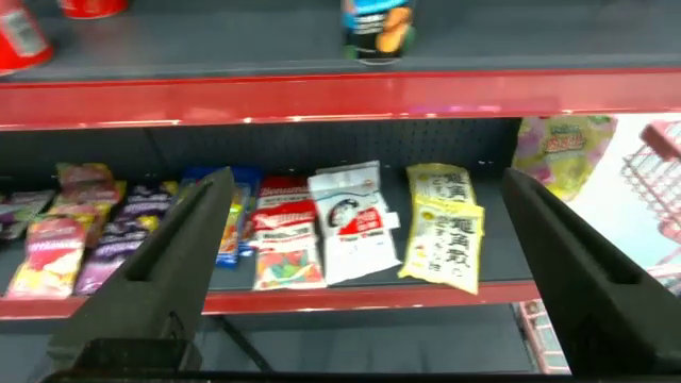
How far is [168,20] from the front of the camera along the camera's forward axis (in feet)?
1.296

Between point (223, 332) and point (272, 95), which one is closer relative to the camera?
point (272, 95)

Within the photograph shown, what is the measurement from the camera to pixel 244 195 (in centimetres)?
71.8

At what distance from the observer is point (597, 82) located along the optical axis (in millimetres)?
305

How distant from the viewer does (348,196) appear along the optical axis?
68.4 centimetres

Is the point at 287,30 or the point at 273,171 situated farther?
the point at 273,171

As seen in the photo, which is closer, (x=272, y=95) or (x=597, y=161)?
(x=272, y=95)

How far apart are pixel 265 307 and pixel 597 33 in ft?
1.963

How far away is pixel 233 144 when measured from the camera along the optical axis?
74.2cm

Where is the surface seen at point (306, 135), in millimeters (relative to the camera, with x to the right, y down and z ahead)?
(-67, -121, 735)

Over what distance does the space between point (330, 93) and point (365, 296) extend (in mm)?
415

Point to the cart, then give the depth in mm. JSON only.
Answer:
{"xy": [658, 169], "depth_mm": 572}

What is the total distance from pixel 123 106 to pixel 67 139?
22.62 inches

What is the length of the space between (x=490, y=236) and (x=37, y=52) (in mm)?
703

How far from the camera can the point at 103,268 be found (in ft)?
2.083

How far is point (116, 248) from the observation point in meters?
0.659

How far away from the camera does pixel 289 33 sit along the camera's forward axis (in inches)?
14.10

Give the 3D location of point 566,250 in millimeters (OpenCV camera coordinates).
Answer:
(58, 14, 89)
